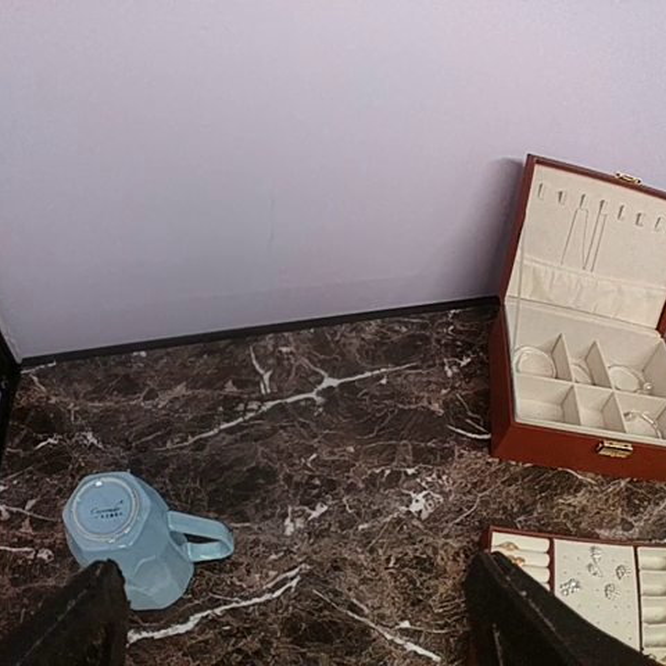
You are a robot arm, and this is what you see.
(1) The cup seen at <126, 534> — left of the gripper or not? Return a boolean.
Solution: True
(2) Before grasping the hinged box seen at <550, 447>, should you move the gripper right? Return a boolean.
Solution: True
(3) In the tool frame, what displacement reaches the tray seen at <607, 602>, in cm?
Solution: The gripper should go 26.0 cm right, 23.2 cm down and 11.2 cm forward.
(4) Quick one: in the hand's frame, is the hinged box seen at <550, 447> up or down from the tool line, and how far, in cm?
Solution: Move 17.1 cm down.
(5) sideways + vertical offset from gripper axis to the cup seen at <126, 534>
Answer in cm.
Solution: The in-plane displacement from the gripper axis to the cup seen at <126, 534> amounts to 10.3 cm left and 13.5 cm down.
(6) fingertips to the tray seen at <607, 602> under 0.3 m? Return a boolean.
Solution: False
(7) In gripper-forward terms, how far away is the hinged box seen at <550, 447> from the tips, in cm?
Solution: Looks like 25.7 cm.
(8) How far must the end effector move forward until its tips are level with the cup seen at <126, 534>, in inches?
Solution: 5.1 in.
